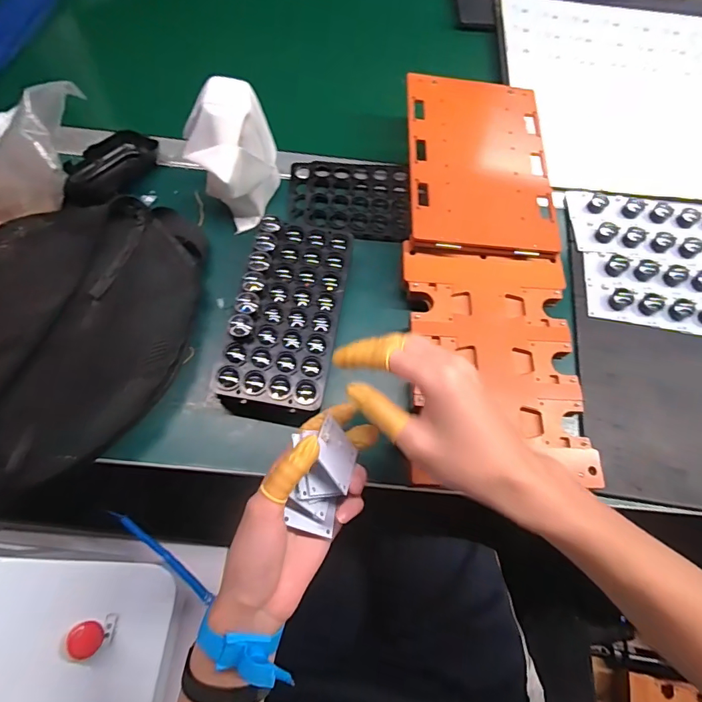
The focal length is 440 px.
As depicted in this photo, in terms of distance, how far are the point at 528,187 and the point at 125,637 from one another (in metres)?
0.621

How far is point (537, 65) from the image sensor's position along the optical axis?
2.058ft

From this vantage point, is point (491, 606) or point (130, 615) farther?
point (491, 606)

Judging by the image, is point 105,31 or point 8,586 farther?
point 105,31

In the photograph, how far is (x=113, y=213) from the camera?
443 millimetres

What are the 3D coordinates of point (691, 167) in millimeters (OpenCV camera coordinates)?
(456, -246, 594)

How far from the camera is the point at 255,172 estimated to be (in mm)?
457

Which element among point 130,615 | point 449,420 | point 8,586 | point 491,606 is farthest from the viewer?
point 491,606

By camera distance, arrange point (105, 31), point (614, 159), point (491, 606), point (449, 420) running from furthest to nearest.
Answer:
point (105, 31)
point (614, 159)
point (491, 606)
point (449, 420)

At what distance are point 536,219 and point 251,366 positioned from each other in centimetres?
33.5

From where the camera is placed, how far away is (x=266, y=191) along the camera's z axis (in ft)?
1.616

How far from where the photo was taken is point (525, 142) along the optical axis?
0.505 meters

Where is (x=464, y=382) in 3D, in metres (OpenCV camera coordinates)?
(0.071, 0.019, 0.278)

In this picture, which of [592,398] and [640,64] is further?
[640,64]

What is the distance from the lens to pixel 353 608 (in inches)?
19.81

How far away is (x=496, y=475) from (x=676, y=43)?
759mm

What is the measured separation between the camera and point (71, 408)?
1.291 feet

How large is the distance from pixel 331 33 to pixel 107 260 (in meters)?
0.607

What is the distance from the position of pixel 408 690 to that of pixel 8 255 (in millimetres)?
585

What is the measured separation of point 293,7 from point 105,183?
19.80 inches

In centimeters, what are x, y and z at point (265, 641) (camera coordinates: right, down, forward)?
(-5.7, 19.4, 29.7)

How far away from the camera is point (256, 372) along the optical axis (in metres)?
0.403

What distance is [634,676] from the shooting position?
751 mm
